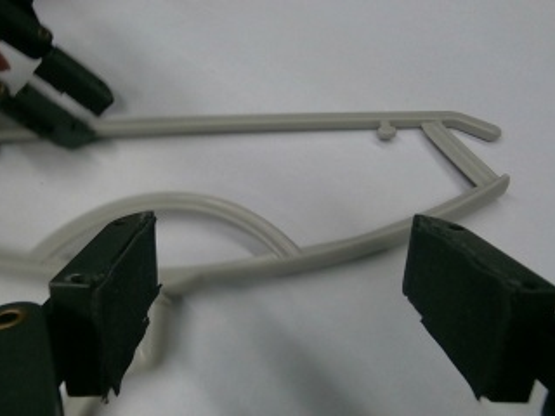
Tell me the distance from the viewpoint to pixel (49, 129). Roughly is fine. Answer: Maybe 19cm.
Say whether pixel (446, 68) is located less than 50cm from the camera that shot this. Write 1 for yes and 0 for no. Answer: 1
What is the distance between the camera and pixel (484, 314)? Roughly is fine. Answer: The camera is 8cm from pixel (484, 314).
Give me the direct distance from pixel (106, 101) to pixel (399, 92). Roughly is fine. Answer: Best guess: 18cm.
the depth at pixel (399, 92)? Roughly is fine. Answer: I'd estimate 23cm.
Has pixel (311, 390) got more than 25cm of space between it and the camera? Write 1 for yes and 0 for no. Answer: 0
